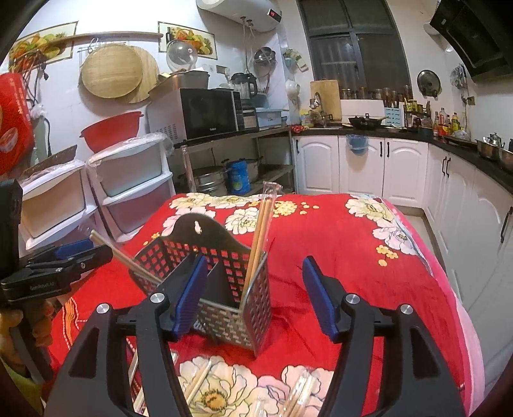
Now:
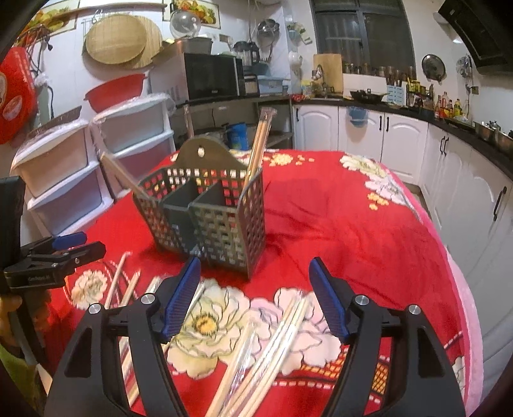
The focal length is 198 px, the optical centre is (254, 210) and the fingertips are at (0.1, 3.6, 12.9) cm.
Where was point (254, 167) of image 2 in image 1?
[257, 252]
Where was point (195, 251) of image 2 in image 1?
[198, 327]
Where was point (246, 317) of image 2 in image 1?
[254, 394]
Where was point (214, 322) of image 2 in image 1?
[223, 398]
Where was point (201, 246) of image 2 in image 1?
[205, 325]
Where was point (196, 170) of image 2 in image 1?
[194, 247]
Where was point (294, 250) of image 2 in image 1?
[301, 325]
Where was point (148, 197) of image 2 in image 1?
[145, 273]
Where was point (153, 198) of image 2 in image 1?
[151, 274]
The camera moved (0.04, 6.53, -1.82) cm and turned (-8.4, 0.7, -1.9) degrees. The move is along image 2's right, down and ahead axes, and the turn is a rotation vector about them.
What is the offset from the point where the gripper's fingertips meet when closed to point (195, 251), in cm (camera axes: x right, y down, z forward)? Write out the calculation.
Same point in image 1: (198, 327)
Lens distortion: too large to triangulate
Depth ≈ 26.9 cm
Right of the camera ≈ -8.5 cm
Down from the camera ≈ 5.9 cm
Offset = (right, down, depth) - fingertips = (-8.5, 5.9, 26.9) - (0.1, 3.6, 12.9) = (-8.6, 2.3, 14.0) cm
If I closed now, would that point be between the fingertips? no
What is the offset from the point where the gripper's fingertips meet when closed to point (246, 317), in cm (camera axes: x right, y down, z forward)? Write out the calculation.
Same point in image 1: (254, 394)
Lens distortion: too large to triangulate
Depth ≈ 19.6 cm
Right of the camera ≈ -0.9 cm
Down from the camera ≈ 11.8 cm
Offset = (right, down, depth) - fingertips = (-0.9, 11.8, 19.6) - (0.1, 3.6, 12.9) = (-1.0, 8.2, 6.7) cm
If I closed now, would that point be between the fingertips? no
